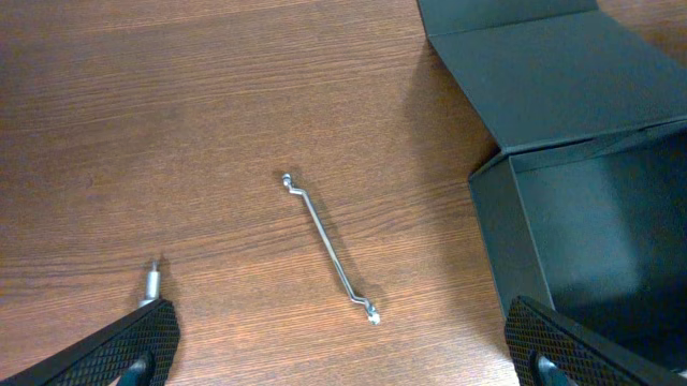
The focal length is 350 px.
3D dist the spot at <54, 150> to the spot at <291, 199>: 25.4 centimetres
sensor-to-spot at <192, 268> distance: 33.4 centimetres
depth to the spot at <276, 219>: 34.4 centimetres
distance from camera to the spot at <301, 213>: 34.6 centimetres
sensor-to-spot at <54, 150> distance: 35.8 centimetres
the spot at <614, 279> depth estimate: 33.4 centimetres
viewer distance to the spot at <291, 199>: 34.9 centimetres
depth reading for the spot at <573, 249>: 34.0 centimetres
